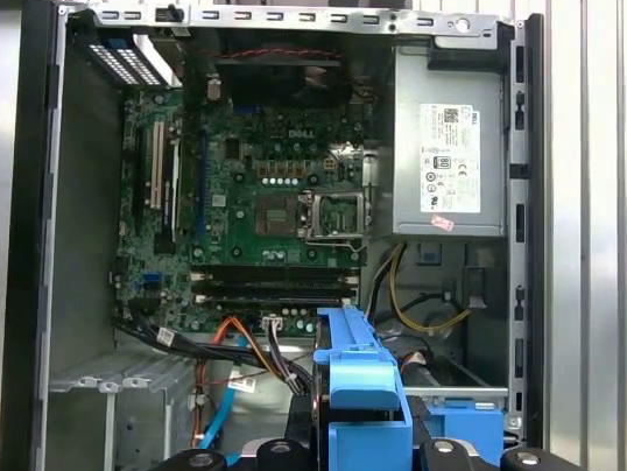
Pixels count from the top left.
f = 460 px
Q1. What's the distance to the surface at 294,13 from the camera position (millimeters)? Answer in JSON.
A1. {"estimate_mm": 317}

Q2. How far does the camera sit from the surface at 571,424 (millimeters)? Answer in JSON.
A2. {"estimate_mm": 472}

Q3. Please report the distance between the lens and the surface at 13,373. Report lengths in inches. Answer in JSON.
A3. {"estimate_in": 11.9}

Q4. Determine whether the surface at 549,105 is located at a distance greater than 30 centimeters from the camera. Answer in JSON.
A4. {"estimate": true}

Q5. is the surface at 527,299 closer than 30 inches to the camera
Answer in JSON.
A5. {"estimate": true}

